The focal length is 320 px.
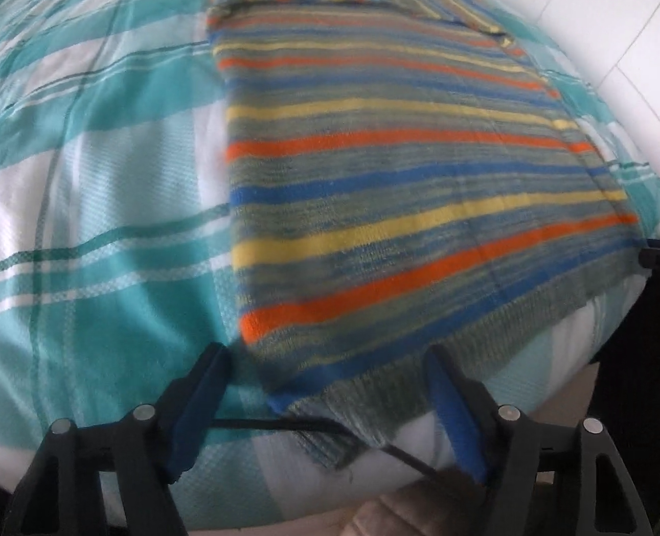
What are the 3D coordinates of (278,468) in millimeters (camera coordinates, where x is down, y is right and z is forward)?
(78, -20, 104)

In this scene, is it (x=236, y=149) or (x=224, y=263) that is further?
(x=236, y=149)

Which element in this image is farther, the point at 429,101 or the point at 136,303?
the point at 429,101

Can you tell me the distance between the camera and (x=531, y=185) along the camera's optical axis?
180 mm

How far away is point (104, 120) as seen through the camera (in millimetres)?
140

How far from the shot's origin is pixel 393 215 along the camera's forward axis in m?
0.15

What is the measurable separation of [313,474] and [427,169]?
15.9cm

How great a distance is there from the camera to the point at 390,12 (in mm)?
238

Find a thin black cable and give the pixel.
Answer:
[279,422]

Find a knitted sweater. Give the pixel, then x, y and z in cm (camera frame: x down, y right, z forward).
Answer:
(407, 173), at (-4.9, 4.1, 15.7)

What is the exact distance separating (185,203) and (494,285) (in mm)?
156

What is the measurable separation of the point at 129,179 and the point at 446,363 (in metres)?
0.16

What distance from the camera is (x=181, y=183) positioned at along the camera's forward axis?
0.437 feet

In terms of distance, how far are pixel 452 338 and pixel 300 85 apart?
0.16 meters

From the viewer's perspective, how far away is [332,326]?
0.404 feet

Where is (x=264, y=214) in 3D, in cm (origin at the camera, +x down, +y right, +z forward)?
(-2.3, -2.8, 13.3)

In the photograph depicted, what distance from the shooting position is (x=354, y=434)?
0.11 m

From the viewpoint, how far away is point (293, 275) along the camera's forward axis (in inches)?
4.98
